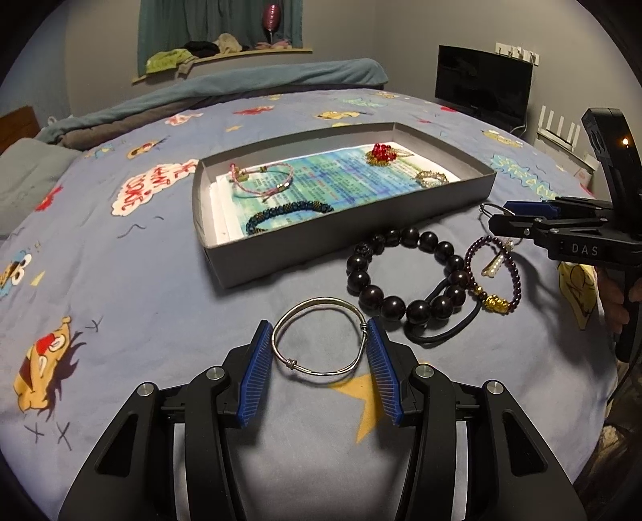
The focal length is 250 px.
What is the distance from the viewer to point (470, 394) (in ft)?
0.217

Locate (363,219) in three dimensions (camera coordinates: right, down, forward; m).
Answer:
(0.029, -0.031, 0.166)

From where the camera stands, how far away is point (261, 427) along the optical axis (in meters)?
0.093

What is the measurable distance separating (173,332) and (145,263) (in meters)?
0.084

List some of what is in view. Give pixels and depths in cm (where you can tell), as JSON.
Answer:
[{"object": "grey shallow box", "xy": [257, 268], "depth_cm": 15.5}, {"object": "large black bead bracelet", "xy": [405, 276]}, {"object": "black monitor", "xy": [481, 84], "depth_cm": 97.4}, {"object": "black hair tie", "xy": [445, 328]}, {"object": "folded teal blanket", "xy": [224, 86], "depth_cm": 81.8}, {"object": "gold charm", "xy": [496, 304], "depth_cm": 12.9}]

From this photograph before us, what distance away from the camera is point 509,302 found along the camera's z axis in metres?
0.131

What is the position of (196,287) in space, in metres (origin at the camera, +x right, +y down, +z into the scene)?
(-0.088, 0.016, 0.158)

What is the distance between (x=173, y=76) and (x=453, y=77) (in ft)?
7.040

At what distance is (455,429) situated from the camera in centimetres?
4.9

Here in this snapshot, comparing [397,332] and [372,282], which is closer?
[397,332]

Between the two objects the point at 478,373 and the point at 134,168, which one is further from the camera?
the point at 134,168

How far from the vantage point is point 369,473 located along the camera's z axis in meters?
0.078

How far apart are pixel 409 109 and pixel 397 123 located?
1.366 ft

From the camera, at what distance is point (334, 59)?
5.853 feet

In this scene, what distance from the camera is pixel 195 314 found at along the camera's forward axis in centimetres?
14.2

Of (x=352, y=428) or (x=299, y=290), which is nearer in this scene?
(x=352, y=428)

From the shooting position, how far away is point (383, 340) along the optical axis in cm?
9.8

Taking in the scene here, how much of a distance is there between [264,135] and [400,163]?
10.26 inches
